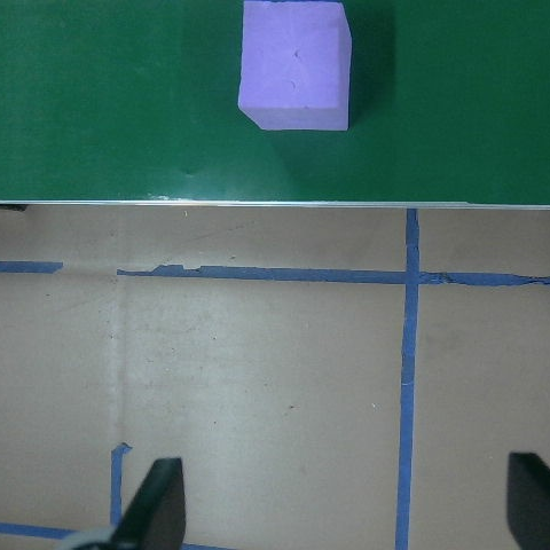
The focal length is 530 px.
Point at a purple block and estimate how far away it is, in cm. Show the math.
Position in the image: (295, 63)
Opposite edges: (241, 65), (351, 65)
Span in the image = 351 - 241 = 110 px
True span ~ 6.4 cm
Depth = focal length * true span / span in the image = 530 * 6.4 / 110 = 30.8 cm
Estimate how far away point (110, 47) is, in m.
0.378
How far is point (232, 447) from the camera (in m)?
0.452
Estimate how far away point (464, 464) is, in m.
0.424
